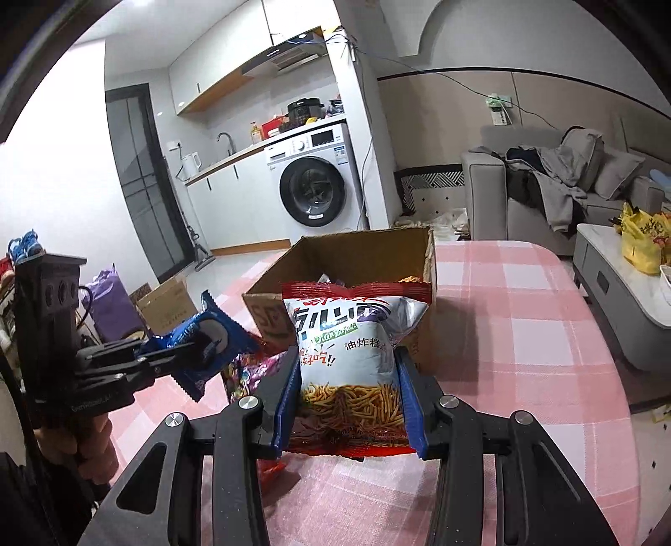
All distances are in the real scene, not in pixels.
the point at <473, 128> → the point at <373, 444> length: 2.86m
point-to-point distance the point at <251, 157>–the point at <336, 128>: 0.95m
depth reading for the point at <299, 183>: 2.10m
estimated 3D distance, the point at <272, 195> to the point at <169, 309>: 1.48m
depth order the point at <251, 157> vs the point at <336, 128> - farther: the point at <251, 157>
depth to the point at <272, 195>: 2.31m
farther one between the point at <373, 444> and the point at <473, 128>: the point at <473, 128>
